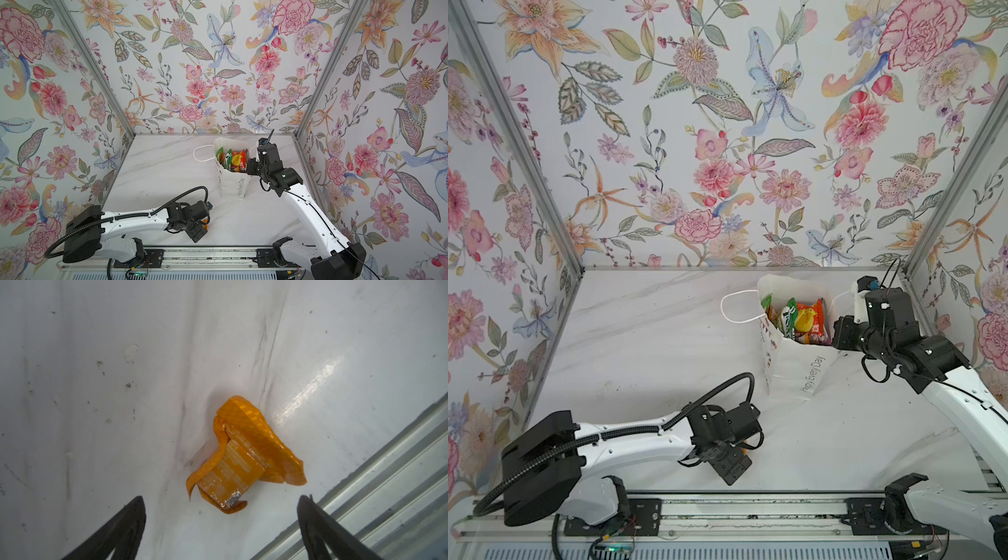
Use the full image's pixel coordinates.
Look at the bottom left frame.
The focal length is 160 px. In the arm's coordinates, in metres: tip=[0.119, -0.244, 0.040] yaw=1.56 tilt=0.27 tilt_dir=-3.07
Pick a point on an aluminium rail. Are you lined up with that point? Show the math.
Aluminium rail: at (388, 485)
Where the gripper would land: (222, 493)
Error right in the picture ≈ 0.131 m
Error up in the picture ≈ -0.008 m, after correcting for the viewing angle (in raw pixels, the point is above the landing spot)
Picture right, in the arm's axes = (cos(yaw), sin(yaw)) = (cos(1.56), sin(1.56)) = (0.011, 1.000)
Picture up, in the arm's axes = (-sin(yaw), cos(yaw)) = (-1.000, 0.011)
Move = error right × picture right + error up × picture up = 0.131 × (0.011, 1.000) + (-0.008) × (-1.000, 0.011) = (0.009, 0.131) m
Goal = tip + move = (0.119, -0.244) + (0.009, 0.131) = (0.128, -0.113) m
Distance to move = √(0.009² + 0.131²) = 0.131 m
Lined up (within 0.02 m)? 0.131 ≥ 0.02, so no
